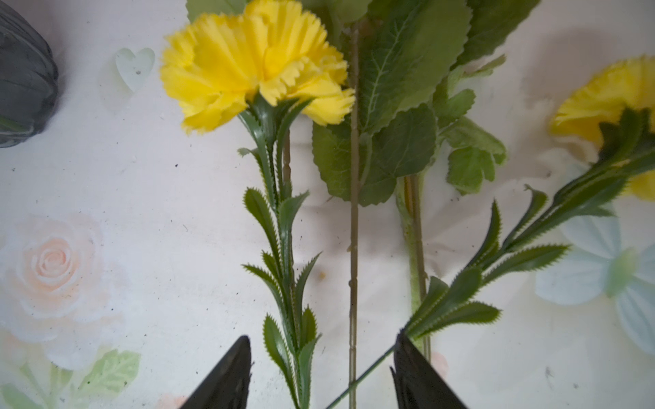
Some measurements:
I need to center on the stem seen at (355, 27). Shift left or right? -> right
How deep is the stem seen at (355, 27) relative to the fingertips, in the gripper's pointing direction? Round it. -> approximately 7 cm
